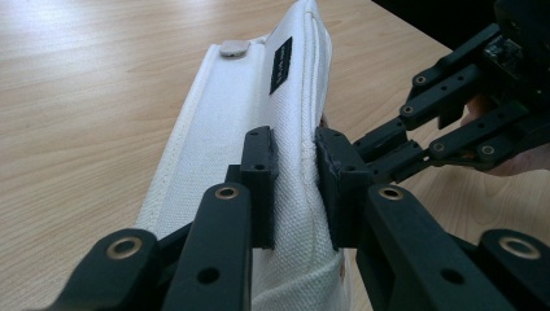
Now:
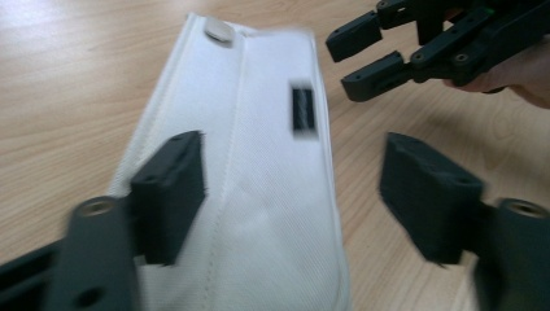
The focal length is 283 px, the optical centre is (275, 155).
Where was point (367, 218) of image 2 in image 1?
hidden
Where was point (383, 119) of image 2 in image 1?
hidden
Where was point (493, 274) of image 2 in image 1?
on the gripper
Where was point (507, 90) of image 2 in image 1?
hidden
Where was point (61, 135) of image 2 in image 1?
[106, 148]
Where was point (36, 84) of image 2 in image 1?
[84, 102]
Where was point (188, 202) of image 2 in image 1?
on the gripper
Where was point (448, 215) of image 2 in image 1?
on the gripper
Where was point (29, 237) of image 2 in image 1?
[81, 238]
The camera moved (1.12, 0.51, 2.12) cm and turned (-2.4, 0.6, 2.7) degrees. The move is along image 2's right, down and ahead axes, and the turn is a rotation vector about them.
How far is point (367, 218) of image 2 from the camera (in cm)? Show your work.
Same point in image 1: hidden, so can't triangulate
Depth by eye ≈ 18.4 cm
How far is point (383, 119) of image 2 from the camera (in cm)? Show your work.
Same point in image 1: hidden, so can't triangulate
Depth by eye ≈ 25.1 cm
